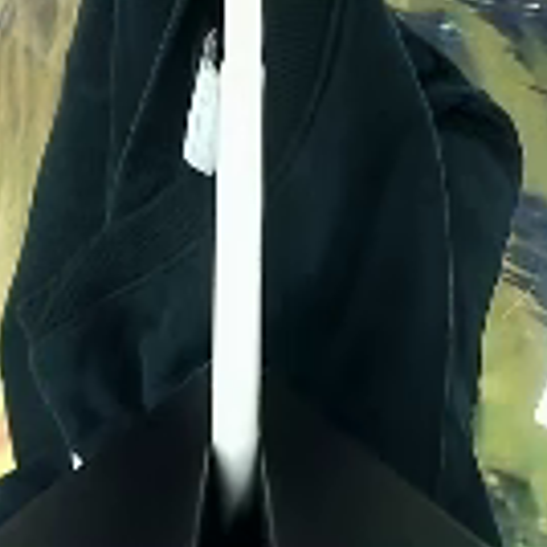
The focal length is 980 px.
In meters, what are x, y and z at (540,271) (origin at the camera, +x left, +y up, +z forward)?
(-0.137, 0.001, 0.512)

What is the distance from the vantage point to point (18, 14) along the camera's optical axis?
612 mm

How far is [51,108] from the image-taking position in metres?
0.571

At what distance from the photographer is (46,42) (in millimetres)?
600

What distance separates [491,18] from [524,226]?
0.156 meters

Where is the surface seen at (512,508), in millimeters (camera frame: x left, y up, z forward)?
(-105, -104, 446)

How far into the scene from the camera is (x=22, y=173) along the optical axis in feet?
1.794

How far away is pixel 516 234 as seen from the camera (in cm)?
52.3

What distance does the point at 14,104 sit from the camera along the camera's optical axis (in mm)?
574

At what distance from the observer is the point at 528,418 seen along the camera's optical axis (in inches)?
18.45

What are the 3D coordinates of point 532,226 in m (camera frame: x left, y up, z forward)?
(-0.137, 0.025, 0.527)

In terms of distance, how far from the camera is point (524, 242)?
0.521 m

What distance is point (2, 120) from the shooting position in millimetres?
567
